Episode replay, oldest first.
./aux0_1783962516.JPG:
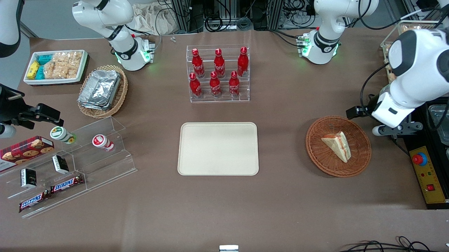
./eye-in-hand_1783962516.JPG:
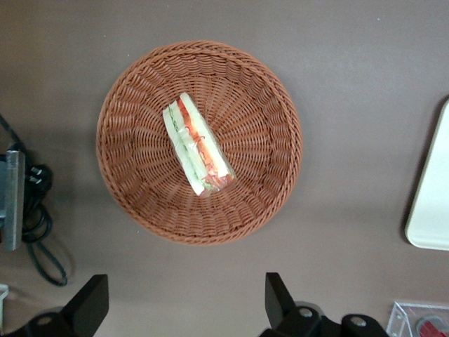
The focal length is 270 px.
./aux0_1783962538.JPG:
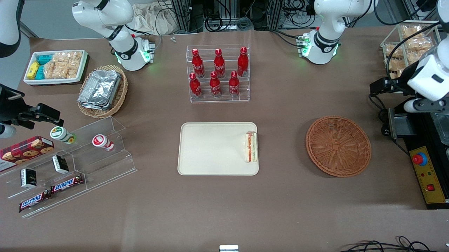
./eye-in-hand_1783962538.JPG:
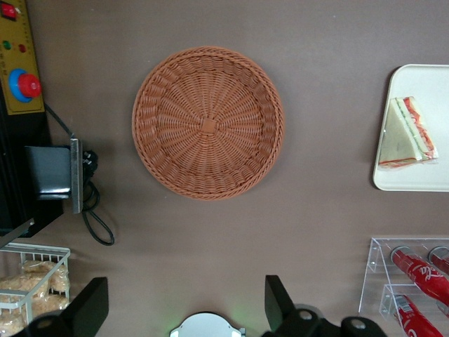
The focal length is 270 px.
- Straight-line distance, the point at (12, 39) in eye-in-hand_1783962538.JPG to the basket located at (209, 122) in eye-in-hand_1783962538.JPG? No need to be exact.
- 0.37 meters
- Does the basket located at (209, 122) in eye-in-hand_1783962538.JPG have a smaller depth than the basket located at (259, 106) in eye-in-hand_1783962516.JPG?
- No
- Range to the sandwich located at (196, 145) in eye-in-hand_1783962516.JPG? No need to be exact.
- 0.34 meters
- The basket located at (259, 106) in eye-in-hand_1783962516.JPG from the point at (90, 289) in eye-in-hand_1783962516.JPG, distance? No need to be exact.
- 0.35 meters
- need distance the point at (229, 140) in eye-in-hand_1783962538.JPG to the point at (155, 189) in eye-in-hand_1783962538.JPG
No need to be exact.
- 0.20 meters
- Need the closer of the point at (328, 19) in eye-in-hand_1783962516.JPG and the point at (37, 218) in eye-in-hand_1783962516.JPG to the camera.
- The point at (328, 19) in eye-in-hand_1783962516.JPG
